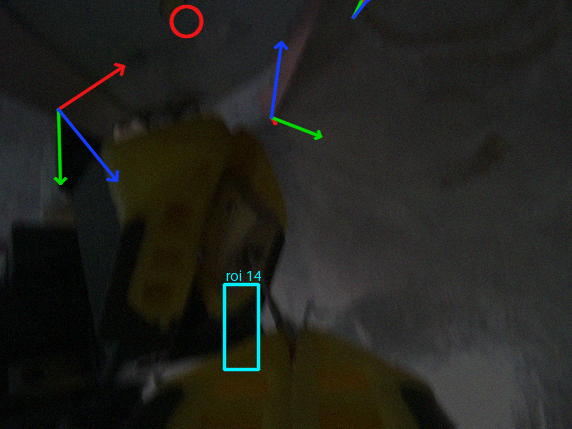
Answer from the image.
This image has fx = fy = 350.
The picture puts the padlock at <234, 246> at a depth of 0.10 m.
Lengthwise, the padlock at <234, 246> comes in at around 0.03 m.
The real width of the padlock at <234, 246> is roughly 0.02 m.
